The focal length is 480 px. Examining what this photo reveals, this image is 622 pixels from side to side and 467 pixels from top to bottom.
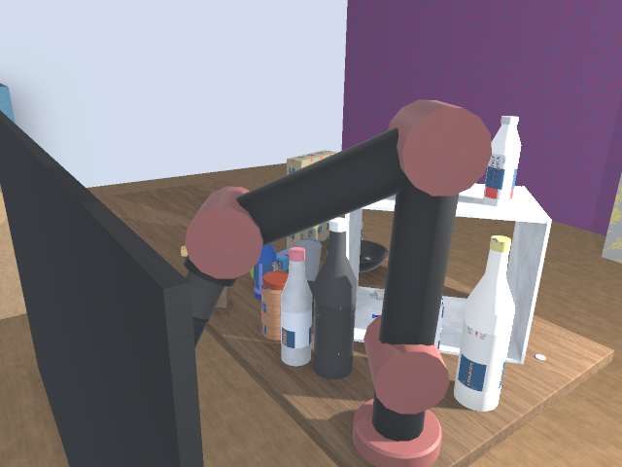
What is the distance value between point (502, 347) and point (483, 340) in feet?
0.120

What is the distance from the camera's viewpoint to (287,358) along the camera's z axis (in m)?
0.932

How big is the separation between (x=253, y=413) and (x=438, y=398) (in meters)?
1.340

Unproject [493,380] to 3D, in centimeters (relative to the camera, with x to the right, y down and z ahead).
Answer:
(30.5, 24.6, 80.0)

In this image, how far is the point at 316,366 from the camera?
0.906m

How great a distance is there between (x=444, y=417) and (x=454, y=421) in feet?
0.054

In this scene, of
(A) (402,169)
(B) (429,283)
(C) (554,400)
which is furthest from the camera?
(C) (554,400)

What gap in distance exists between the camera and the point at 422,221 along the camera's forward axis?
0.590m

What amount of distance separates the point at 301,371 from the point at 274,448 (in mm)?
922

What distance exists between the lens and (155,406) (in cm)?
42.3

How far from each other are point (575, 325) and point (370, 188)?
2.403 metres

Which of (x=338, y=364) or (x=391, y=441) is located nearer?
(x=391, y=441)

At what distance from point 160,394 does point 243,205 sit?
29.7 centimetres

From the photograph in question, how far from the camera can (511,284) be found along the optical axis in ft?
3.585

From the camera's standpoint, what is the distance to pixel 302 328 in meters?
0.907

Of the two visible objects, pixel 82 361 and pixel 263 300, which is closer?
pixel 82 361

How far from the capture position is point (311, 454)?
1662 mm

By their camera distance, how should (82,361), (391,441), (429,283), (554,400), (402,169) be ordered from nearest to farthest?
(402,169) < (429,283) < (391,441) < (82,361) < (554,400)

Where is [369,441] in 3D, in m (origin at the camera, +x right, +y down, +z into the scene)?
(0.086, 0.305, 0.704)

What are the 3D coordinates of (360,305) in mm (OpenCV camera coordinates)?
(118, 174, 1154)

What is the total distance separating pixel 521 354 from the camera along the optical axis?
3.114ft

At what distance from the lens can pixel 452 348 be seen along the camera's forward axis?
98.7 cm
